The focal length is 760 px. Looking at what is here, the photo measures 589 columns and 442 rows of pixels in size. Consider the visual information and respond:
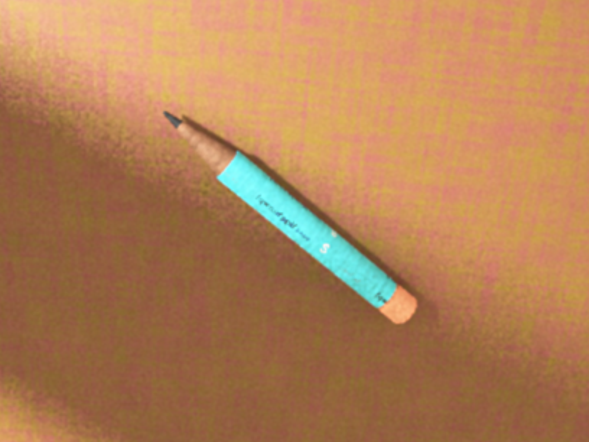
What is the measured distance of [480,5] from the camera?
252 mm

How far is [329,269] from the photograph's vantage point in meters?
0.279

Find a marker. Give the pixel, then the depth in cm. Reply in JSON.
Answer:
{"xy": [299, 224], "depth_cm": 27.0}

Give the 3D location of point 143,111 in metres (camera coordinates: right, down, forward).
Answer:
(-0.053, -0.038, 0.269)

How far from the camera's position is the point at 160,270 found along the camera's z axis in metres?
0.292

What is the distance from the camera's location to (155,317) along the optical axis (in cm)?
29.9

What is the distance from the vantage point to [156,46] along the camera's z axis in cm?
26.1

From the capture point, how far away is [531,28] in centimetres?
25.4

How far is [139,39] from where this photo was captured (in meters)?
0.260

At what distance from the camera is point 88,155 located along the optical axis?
0.905 ft

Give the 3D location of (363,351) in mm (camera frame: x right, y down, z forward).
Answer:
(28, 53, 302)
